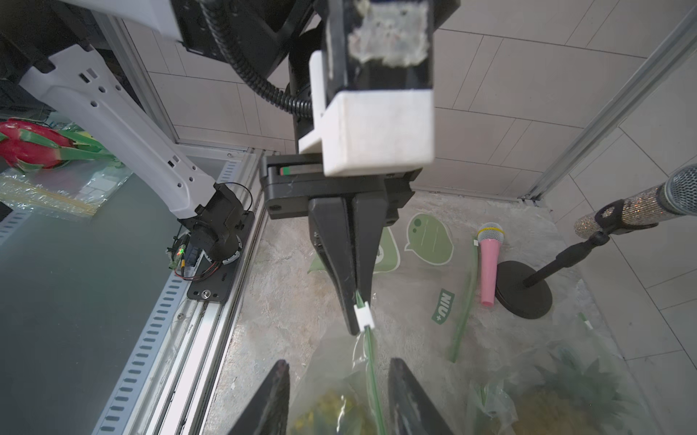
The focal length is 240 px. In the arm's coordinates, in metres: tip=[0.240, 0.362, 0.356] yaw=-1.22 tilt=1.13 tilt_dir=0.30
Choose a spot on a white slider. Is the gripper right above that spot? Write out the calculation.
White slider: at (363, 315)
Spot straight below the gripper: (313, 419)
Offset right in the image ≈ 0.016 m
Offset up in the image ≈ 0.030 m
Image right, in the arm's axes = (cos(yaw), sin(yaw)) = (cos(-1.22), sin(-1.22)) = (0.344, -0.939)
Image up, in the arm's axes = (-sin(yaw), cos(yaw)) = (0.939, 0.344)
Move = offset right × image right + offset up × image up = 0.016 × (0.344, -0.939) + 0.030 × (0.939, 0.344) = (0.034, -0.005) m
Goal = tip + move = (0.240, 0.362) + (0.034, -0.005) = (0.274, 0.357) m
Distance to move = √(0.034² + (-0.005)²) = 0.034 m
Lined up (within 0.02 m)? 0.034 ≥ 0.02, so no
